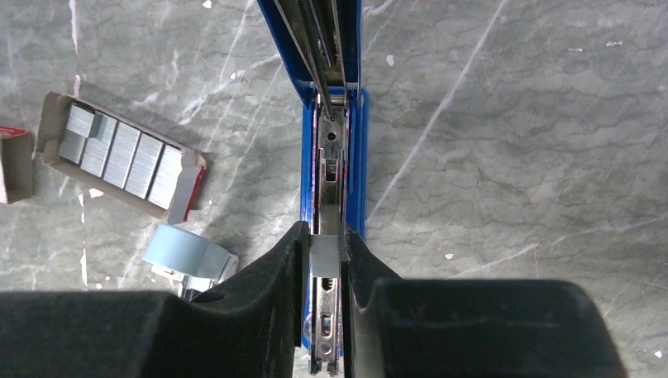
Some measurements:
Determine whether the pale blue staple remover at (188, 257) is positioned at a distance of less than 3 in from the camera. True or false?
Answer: false
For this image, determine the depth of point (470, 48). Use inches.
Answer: approx. 6.7 in
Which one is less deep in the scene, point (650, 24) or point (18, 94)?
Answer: point (650, 24)
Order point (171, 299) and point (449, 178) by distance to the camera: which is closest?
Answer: point (171, 299)
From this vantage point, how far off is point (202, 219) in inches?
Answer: approx. 8.0 in
